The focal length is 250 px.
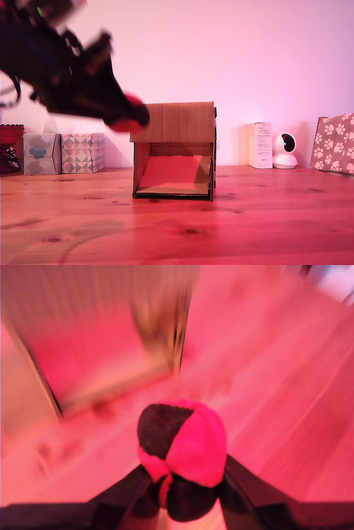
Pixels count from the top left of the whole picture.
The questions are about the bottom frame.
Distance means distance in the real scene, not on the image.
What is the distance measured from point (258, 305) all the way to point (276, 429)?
12.54 inches

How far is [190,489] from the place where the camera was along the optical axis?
0.09 m

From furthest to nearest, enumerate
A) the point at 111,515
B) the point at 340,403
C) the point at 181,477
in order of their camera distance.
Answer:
the point at 340,403, the point at 181,477, the point at 111,515

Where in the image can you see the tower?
[105, 337]

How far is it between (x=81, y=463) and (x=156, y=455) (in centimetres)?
22.4

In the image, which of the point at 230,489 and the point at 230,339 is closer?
the point at 230,489

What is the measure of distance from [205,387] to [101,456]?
17.7 centimetres

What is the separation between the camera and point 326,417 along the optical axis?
35.8 cm

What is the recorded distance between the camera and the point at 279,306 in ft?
1.79

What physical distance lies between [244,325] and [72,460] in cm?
38.6

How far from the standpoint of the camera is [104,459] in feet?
0.95

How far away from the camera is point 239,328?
1.581 feet

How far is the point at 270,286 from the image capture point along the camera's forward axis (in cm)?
60.2

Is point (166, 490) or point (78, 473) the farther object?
point (78, 473)

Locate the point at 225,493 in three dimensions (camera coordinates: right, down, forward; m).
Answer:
(0.019, 0.038, 0.100)

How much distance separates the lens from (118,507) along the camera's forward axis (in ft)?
0.23

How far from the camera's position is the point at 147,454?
9.6 cm

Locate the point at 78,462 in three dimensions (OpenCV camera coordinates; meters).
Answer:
(-0.114, 0.072, 0.285)
